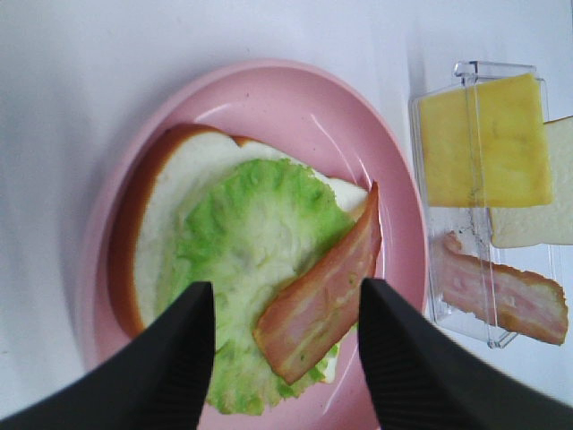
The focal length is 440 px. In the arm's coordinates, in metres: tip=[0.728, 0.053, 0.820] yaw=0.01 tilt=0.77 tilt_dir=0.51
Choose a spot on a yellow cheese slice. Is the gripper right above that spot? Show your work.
Yellow cheese slice: at (484, 142)
Spot straight below the gripper: (172, 274)
Offset right in the image ≈ 0.210 m
Offset up in the image ≈ 0.064 m
Image right, in the arm's axes = (cos(yaw), sin(yaw)) = (cos(0.01), sin(0.01)) = (1.000, 0.010)
Image up, in the arm's axes = (-sin(yaw), cos(yaw)) = (-0.010, 1.000)
Move = offset right × image right + offset up × image up = 0.210 × (1.000, 0.010) + 0.064 × (-0.010, 1.000) = (0.209, 0.066) m
New position = tip + move = (0.728, 0.053) + (0.209, 0.066) = (0.937, 0.119) m
Distance to move = √(0.209² + 0.066²) = 0.219 m
Lined up (within 0.02 m)? 0.219 ≥ 0.02, so no
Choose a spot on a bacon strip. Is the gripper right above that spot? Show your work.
Bacon strip: at (313, 311)
Spot straight below the gripper: (172, 274)
Offset right in the image ≈ 0.071 m
Offset up in the image ≈ -0.026 m
Image right, in the arm's axes = (cos(yaw), sin(yaw)) = (cos(0.01), sin(0.01)) = (1.000, 0.010)
Image up, in the arm's axes = (-sin(yaw), cos(yaw)) = (-0.010, 1.000)
Move = offset right × image right + offset up × image up = 0.071 × (1.000, 0.010) + (-0.026) × (-0.010, 1.000) = (0.071, -0.025) m
New position = tip + move = (0.728, 0.053) + (0.071, -0.025) = (0.799, 0.028) m
Distance to move = √(0.071² + (-0.025)²) = 0.075 m
Lined up (within 0.02 m)? 0.075 ≥ 0.02, so no
